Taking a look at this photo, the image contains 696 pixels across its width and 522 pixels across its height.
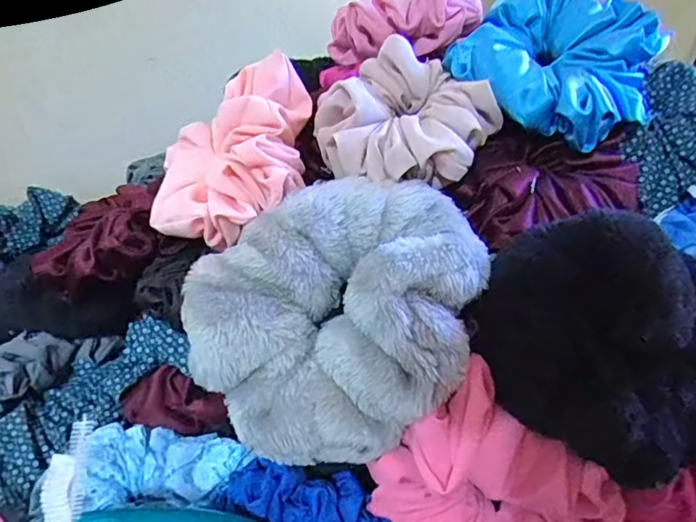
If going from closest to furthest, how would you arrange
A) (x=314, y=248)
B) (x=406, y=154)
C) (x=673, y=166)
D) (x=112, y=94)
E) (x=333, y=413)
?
(x=333, y=413) < (x=314, y=248) < (x=406, y=154) < (x=673, y=166) < (x=112, y=94)

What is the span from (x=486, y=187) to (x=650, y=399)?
131 millimetres

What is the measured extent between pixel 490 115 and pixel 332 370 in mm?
173

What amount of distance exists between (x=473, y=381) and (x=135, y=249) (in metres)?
0.209

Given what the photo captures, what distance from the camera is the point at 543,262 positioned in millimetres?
241

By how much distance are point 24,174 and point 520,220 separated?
1.966 ft

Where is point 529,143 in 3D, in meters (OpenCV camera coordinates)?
(0.111, -0.072, 0.326)

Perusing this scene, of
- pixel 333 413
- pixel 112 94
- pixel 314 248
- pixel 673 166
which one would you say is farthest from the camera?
pixel 112 94

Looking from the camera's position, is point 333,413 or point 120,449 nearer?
point 333,413

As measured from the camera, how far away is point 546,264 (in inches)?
9.48

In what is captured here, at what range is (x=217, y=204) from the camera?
0.274 meters

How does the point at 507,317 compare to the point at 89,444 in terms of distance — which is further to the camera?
the point at 89,444

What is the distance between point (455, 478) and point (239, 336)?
0.370 feet

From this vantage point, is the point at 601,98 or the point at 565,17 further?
the point at 565,17

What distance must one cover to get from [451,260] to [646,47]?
0.195 m

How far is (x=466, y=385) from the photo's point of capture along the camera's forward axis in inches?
9.20

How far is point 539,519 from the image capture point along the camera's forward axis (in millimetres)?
255

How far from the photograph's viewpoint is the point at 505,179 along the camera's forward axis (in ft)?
0.940

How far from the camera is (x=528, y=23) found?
334mm

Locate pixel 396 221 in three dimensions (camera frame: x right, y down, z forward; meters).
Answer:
(0.024, -0.019, 0.259)

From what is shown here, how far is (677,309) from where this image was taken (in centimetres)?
23.6

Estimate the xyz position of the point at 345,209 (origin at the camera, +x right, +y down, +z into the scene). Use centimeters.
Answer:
(-0.1, -2.6, 26.3)

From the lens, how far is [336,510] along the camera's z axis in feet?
0.829
